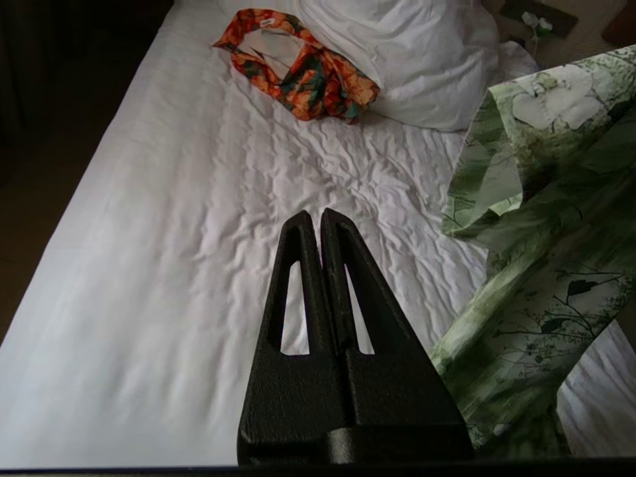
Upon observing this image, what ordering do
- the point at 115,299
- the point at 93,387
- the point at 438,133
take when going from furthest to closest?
1. the point at 438,133
2. the point at 115,299
3. the point at 93,387

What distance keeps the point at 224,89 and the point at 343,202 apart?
16.75 inches

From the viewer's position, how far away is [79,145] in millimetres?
1561

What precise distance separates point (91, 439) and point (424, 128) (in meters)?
1.12

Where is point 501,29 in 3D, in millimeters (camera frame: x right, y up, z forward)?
(840, 966, 2043)

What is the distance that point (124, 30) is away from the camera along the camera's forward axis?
6.184ft

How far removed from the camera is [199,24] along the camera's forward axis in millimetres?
1199

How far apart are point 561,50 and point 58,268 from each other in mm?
2371

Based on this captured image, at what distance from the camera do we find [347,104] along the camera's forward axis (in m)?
1.11

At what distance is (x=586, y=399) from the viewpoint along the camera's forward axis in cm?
81.8

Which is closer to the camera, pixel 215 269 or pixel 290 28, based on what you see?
pixel 215 269

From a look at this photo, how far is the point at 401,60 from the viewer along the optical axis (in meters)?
1.15

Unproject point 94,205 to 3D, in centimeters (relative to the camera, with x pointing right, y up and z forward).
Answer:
(-38.9, 5.7, 70.4)

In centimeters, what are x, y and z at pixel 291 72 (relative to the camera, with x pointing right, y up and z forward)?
(-7.0, 41.9, 107.4)

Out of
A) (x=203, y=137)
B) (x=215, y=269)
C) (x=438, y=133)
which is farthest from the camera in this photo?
(x=438, y=133)

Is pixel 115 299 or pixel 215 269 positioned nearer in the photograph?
pixel 115 299

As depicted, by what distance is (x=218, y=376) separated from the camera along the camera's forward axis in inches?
23.53

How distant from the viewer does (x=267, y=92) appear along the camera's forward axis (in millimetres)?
1099

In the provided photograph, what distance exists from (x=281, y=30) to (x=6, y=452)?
1.09 meters

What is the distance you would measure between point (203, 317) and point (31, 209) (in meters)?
1.04

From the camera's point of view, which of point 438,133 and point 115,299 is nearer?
point 115,299

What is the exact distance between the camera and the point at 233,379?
603 millimetres

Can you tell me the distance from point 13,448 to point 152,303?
0.25 m
